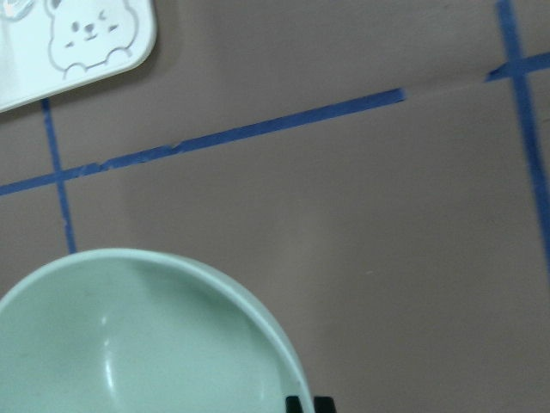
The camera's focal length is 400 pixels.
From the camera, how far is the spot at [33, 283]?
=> It's 17.9 cm away.
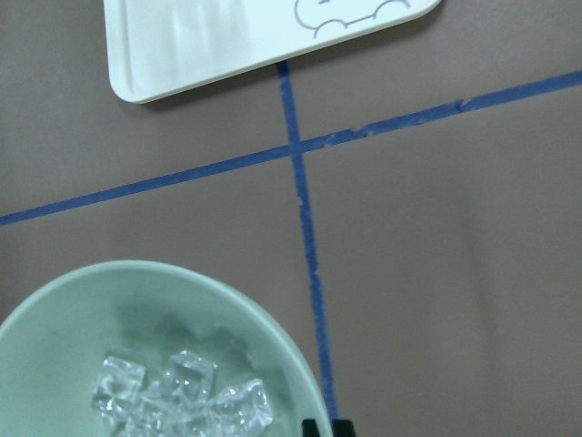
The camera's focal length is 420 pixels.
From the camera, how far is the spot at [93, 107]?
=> It's 42.1 cm away.
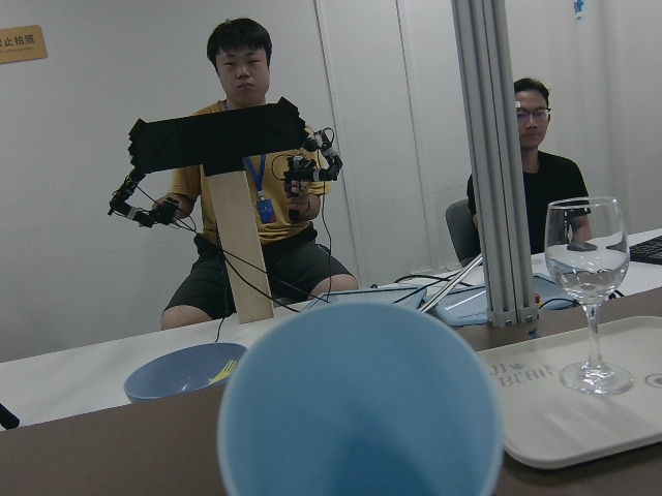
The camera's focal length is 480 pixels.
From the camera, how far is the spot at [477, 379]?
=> It's 18.2 cm away.
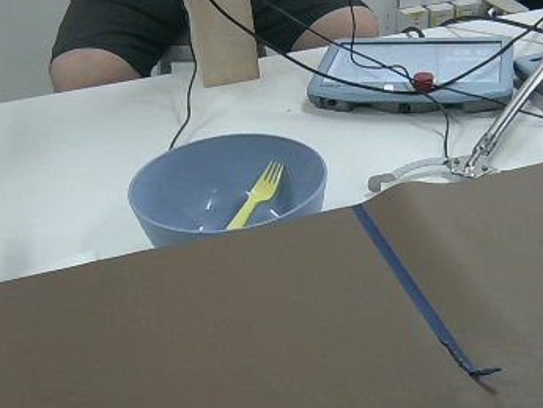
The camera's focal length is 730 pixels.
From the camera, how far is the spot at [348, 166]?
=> It's 93.0 cm away.
